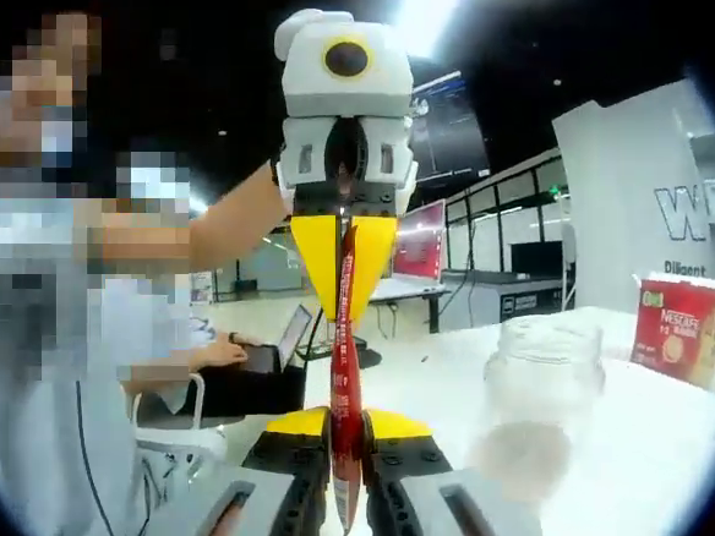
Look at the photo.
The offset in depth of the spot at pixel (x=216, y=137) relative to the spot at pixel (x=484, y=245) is -6.9 ft.
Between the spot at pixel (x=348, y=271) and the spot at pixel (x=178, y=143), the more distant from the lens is the spot at pixel (x=178, y=143).
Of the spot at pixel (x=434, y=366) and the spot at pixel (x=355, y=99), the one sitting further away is the spot at pixel (x=434, y=366).
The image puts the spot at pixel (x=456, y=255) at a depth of 17.6 ft.
